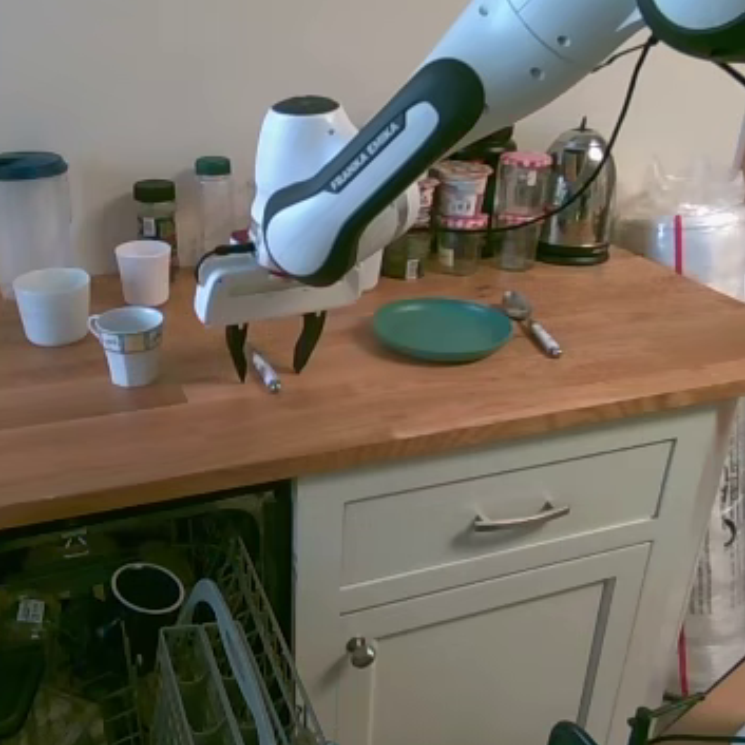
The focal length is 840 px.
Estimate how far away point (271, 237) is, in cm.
76.9
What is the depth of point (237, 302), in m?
0.937
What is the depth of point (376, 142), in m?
0.684
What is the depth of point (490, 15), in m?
0.634
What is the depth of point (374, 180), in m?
0.699
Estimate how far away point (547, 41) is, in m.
0.620
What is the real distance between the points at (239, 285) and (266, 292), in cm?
3.5
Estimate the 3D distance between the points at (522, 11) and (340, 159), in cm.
17.9
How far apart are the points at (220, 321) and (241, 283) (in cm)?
5.1
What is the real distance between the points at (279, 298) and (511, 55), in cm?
40.2
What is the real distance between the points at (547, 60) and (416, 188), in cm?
21.9
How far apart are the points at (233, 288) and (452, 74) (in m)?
0.367
